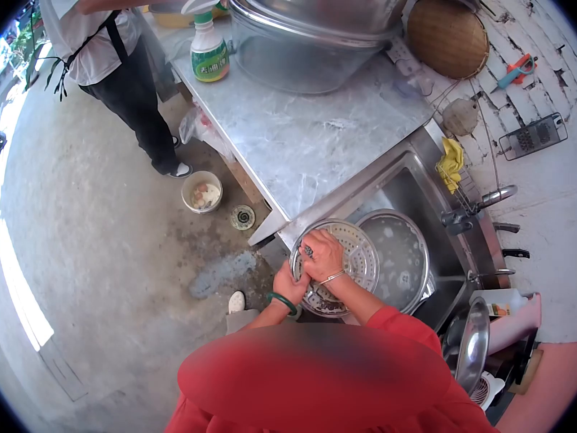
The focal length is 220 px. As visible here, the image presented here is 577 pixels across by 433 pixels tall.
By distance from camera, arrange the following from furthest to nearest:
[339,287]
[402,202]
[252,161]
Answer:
1. [402,202]
2. [339,287]
3. [252,161]

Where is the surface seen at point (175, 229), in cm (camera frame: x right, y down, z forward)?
(-66.7, 7.8, 118.3)

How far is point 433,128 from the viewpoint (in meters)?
0.566

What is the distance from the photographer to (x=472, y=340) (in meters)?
0.525

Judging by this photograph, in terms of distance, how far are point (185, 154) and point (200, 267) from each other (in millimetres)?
689

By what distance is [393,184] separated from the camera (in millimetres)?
774

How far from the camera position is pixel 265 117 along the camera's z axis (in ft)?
1.259

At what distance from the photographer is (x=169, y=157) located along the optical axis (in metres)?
1.025

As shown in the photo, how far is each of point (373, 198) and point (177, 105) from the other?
55.40 inches

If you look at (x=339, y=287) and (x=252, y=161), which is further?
(x=339, y=287)

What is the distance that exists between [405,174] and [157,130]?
1.073 metres

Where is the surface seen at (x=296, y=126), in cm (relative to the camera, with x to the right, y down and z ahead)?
(1.4, -17.0, 39.5)

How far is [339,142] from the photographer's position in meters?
0.412

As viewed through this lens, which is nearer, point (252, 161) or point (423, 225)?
point (252, 161)

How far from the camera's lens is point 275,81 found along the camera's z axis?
40.3 cm

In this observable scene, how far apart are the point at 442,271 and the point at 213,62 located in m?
1.096

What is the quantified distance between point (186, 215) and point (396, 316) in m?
1.206

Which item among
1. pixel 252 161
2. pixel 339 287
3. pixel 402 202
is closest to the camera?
pixel 252 161

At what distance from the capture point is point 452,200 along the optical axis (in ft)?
2.131

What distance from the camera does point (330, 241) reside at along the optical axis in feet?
1.456

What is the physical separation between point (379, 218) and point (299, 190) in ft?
1.410

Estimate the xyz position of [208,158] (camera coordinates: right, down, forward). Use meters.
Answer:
(-0.495, -0.361, 1.280)

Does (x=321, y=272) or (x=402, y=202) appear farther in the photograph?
(x=402, y=202)
